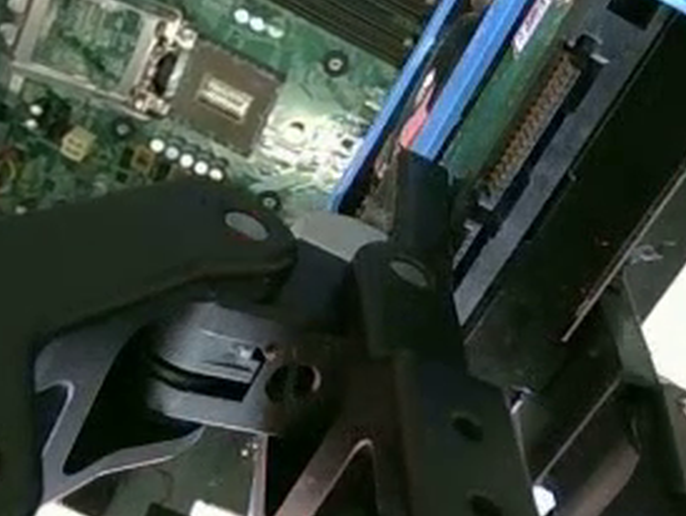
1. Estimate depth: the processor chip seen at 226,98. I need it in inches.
17.5 inches
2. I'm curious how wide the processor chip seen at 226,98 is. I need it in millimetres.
43 millimetres
